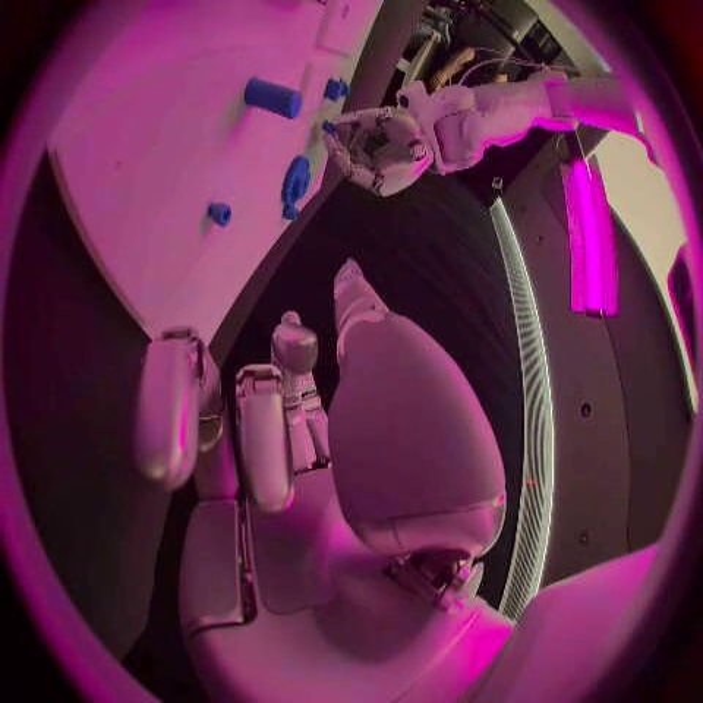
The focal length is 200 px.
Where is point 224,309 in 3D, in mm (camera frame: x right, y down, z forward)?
(-160, -43, 229)

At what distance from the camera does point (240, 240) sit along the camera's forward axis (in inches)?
7.68

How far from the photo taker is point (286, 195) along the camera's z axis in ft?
0.766

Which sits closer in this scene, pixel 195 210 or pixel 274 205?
pixel 195 210

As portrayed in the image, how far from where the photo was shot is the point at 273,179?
0.633 feet

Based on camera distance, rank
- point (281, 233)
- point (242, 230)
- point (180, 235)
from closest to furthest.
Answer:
1. point (180, 235)
2. point (242, 230)
3. point (281, 233)

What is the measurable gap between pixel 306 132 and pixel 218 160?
15.9 cm

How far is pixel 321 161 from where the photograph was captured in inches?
12.23

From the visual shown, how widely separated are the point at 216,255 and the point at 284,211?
0.474 ft

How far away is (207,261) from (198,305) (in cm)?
3.9

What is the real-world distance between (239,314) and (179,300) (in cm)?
15.8

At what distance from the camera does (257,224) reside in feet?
0.701

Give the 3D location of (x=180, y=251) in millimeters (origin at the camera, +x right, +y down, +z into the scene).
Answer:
(-125, -60, 110)

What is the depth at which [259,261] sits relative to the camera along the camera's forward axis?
0.901ft

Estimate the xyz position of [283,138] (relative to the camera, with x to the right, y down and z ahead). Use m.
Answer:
(-0.070, -0.188, 0.164)

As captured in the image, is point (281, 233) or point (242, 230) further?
point (281, 233)

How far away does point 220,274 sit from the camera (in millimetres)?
183

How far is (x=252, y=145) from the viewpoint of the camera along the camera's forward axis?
128 millimetres

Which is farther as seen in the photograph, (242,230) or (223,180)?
(242,230)

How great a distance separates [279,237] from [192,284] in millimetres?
201

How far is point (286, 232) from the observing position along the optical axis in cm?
33.3

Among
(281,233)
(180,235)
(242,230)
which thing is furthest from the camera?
(281,233)

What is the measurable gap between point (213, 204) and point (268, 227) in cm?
14.3
